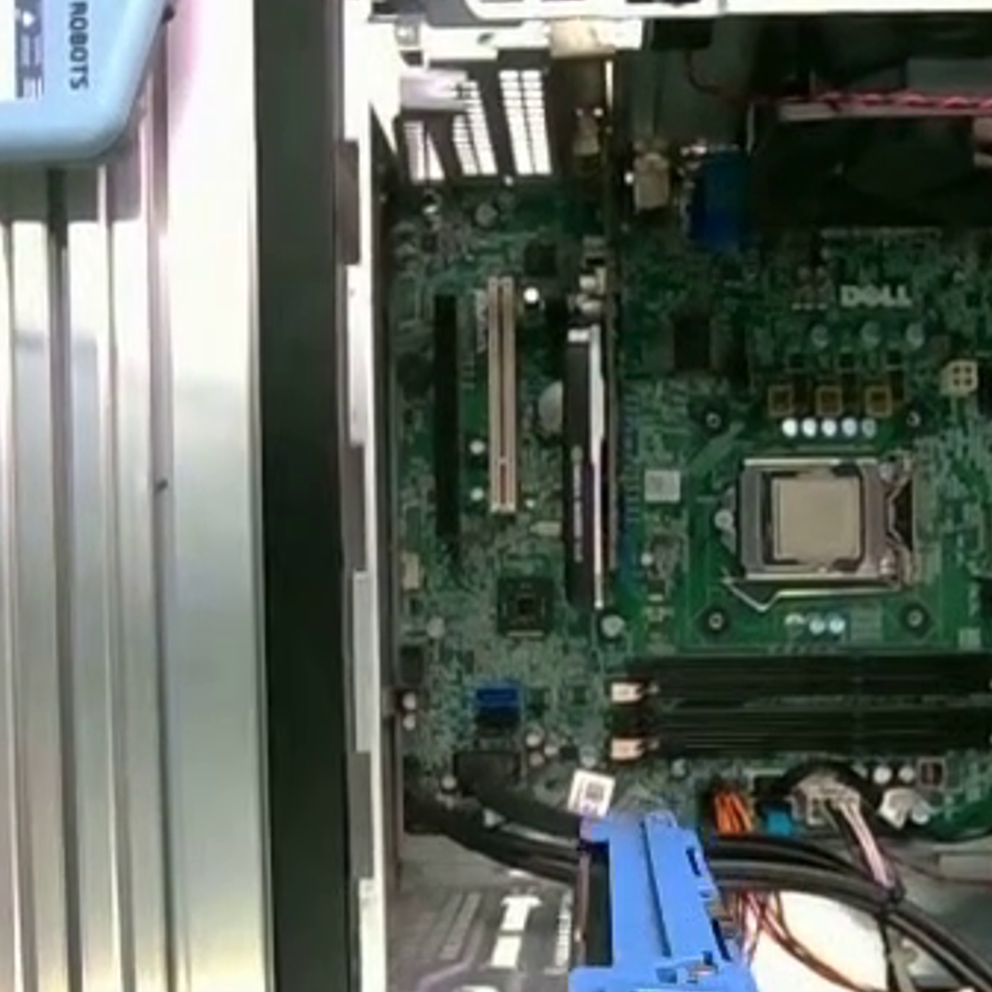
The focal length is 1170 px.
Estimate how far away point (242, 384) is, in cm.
45.6
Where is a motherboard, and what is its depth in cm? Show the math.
Pixel: (725, 496)
Opposite edges: (692, 798), (732, 237)
Apparent size = √((732 − 692)² + (798 − 237)²) = 562 px
Physical size ≈ 21.1 cm
Depth = focal length × physical size / apparent size = 1170 × 21.1 / 562 = 43.9 cm
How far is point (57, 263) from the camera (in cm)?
45.5
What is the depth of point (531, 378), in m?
0.43
